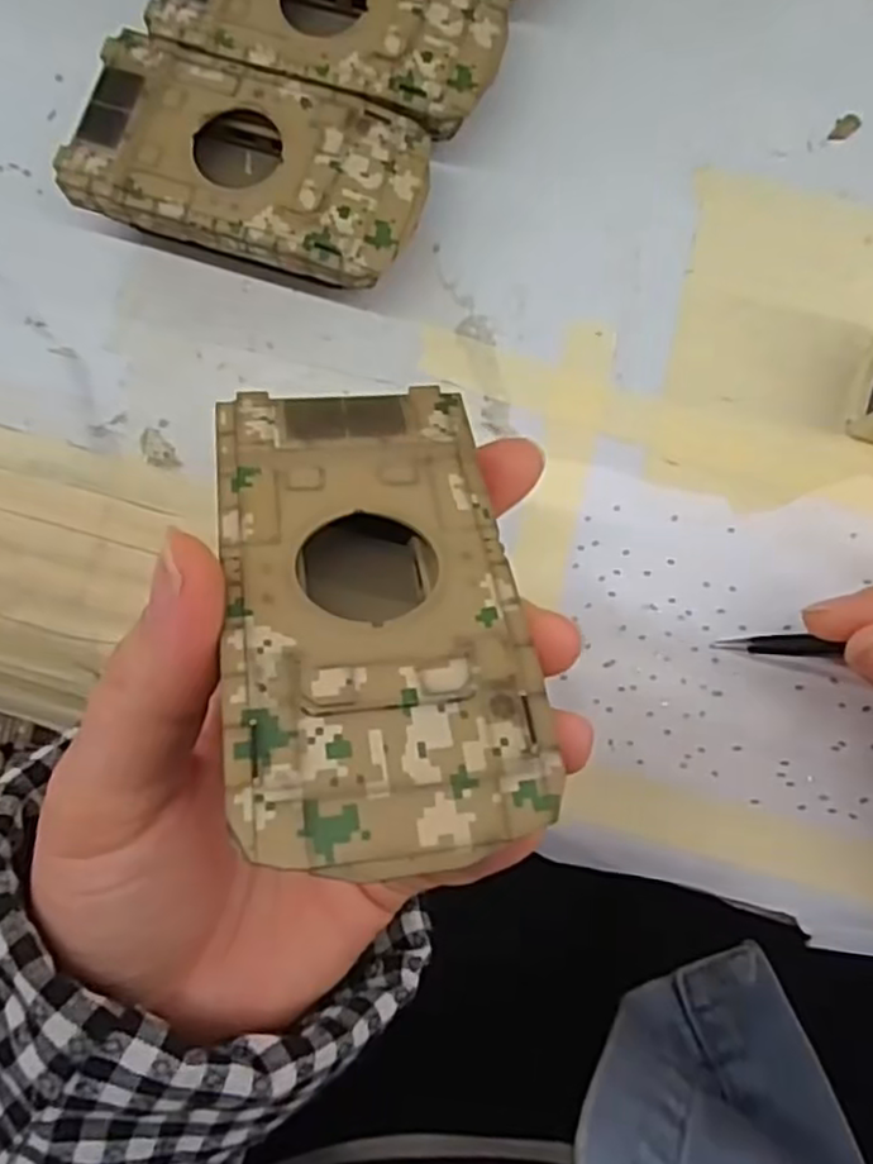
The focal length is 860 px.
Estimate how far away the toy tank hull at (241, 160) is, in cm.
24.6
